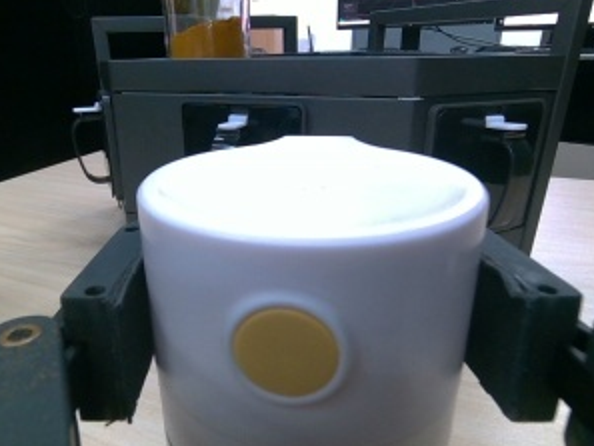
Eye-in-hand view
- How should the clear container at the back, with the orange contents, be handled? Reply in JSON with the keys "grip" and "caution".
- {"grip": "hold it gently around the sides and keep it upright", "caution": "avoid tipping it, as the contents could spill"}
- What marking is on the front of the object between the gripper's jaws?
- There is a round, yellowish-gold spot with a pale raised rim around it.
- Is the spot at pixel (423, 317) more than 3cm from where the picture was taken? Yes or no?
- Yes
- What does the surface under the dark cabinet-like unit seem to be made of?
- It seems to be made of light wood or a wood-look laminate.
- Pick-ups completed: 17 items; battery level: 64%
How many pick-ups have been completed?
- 17 items
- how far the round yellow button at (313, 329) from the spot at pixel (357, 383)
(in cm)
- About 1.2cm
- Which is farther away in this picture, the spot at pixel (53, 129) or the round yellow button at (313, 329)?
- The spot at pixel (53, 129)
